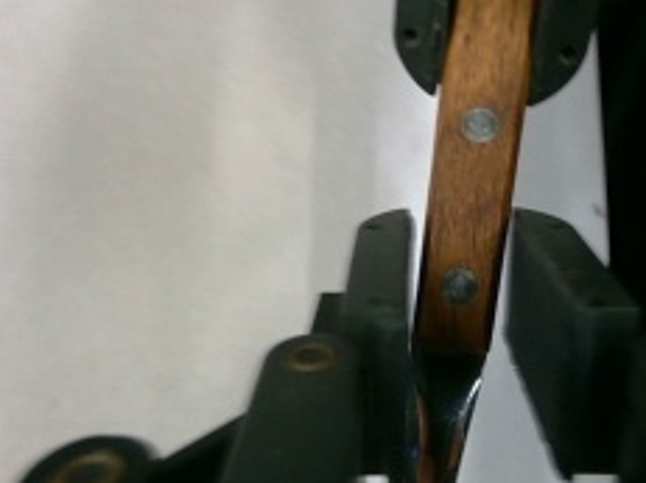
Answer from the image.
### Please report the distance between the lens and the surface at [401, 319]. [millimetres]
Roughly 72 millimetres.

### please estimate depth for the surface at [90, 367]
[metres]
Around 0.169 metres.

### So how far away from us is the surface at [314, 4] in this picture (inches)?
Somewhere near 6.8 inches.

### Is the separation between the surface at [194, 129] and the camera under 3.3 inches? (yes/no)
no

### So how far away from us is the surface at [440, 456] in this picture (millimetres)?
91 millimetres, roughly.

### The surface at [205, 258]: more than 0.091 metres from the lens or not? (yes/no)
yes

